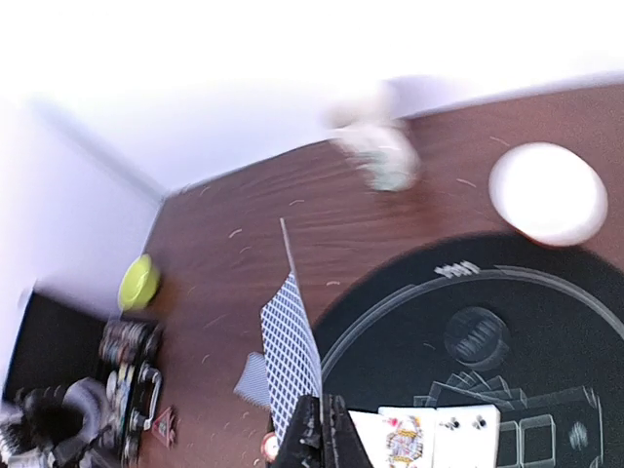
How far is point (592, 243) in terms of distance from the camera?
273mm

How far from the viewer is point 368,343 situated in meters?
0.36

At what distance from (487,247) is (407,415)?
0.672ft

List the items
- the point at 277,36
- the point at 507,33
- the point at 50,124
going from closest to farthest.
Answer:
the point at 507,33 → the point at 277,36 → the point at 50,124

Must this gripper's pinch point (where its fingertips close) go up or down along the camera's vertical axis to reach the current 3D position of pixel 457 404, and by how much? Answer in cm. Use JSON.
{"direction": "down", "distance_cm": 11.7}

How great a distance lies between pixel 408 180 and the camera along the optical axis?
45.2 cm

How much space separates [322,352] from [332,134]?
0.27 meters

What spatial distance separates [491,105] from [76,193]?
3.069 feet

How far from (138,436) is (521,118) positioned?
0.83m

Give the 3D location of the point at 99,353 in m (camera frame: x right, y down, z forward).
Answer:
(-0.495, 0.279, 0.611)

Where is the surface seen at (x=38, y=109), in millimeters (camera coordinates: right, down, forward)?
(-710, -311, 597)

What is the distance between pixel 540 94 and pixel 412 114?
0.22 meters

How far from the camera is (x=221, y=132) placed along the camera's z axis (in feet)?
2.11

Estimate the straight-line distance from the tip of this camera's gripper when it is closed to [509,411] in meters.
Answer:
0.27

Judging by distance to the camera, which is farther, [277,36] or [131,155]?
[131,155]

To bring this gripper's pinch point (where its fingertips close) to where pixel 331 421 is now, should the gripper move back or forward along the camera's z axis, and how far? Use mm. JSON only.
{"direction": "back", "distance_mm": 17}

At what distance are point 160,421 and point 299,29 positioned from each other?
0.68m

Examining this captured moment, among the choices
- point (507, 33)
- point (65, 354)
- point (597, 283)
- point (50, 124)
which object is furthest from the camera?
point (50, 124)

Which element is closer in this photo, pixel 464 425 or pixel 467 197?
pixel 464 425

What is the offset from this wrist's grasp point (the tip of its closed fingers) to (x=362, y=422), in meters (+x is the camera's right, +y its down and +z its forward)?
(0.048, 0.153, 0.225)

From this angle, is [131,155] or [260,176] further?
[131,155]

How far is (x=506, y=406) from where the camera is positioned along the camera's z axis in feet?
0.82

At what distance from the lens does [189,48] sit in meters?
0.47

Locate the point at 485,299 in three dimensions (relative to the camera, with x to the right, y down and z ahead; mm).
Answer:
(179, 73, 317)

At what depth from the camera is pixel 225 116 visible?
0.60 meters

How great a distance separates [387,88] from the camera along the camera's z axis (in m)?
0.49

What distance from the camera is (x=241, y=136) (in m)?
0.65
